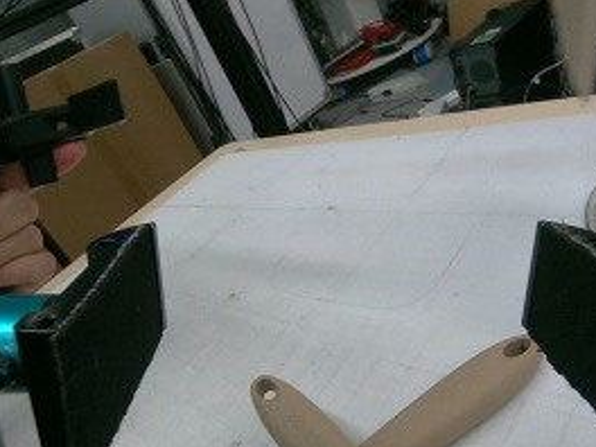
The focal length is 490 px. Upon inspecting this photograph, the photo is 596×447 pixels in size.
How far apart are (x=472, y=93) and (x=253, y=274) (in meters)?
1.480

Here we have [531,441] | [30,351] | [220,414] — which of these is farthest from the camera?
[220,414]

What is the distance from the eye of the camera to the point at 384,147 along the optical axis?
501 millimetres

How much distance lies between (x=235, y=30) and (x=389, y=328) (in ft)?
4.489

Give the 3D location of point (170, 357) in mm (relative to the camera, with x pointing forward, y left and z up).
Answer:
(360, 94, -99)

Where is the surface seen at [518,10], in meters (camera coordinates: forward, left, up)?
(1.647, -0.735, 0.712)

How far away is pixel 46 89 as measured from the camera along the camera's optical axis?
1.834 m

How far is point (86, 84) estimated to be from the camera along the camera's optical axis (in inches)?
75.47

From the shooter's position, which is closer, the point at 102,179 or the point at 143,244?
the point at 143,244

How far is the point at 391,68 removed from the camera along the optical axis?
2934 millimetres

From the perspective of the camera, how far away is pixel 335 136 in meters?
0.594

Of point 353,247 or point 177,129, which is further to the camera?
point 177,129

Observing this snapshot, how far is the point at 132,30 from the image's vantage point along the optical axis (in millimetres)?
2220

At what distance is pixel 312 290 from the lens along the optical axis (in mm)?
350

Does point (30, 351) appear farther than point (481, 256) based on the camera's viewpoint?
No

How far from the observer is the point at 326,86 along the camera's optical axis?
2.732 meters

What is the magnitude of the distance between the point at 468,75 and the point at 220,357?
5.108 feet

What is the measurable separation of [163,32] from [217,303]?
4.282 feet

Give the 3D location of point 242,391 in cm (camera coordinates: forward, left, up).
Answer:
(29.4, 3.3, -10.2)

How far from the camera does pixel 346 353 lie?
0.282m

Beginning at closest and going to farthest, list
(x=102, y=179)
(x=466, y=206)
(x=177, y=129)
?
1. (x=466, y=206)
2. (x=102, y=179)
3. (x=177, y=129)

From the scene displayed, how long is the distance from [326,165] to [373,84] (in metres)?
2.474

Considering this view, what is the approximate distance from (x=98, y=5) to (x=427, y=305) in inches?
93.87
